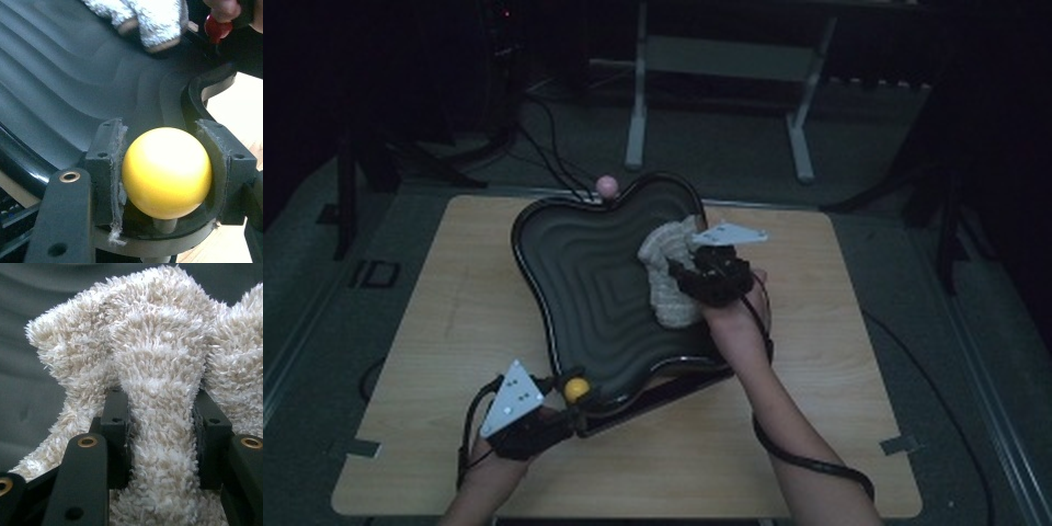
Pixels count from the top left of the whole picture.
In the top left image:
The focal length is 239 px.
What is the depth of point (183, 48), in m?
0.260
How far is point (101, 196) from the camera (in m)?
0.078
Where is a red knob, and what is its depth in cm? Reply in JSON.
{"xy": [216, 28], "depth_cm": 24.2}
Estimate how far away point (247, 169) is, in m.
0.075
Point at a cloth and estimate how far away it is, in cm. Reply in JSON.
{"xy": [147, 17], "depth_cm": 21.9}
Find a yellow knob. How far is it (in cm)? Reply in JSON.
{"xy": [167, 171], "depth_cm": 7.9}
